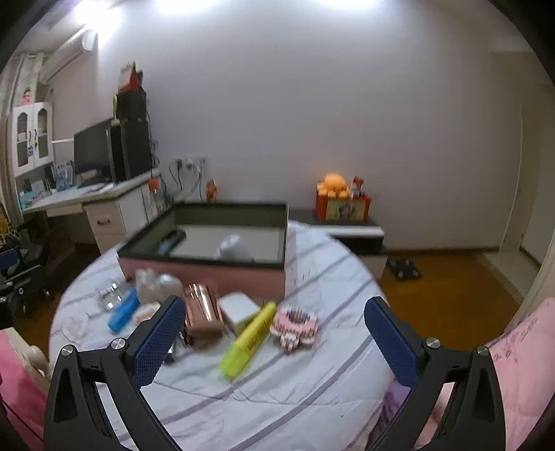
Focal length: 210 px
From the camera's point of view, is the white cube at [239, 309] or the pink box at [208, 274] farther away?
The pink box
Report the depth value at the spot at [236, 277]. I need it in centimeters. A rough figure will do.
28 cm
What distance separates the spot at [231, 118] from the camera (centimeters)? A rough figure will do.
117 cm
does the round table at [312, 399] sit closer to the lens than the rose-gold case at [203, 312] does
Yes
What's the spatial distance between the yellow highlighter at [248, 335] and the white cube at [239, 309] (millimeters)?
42 mm
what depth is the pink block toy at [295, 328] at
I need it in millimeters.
212 mm
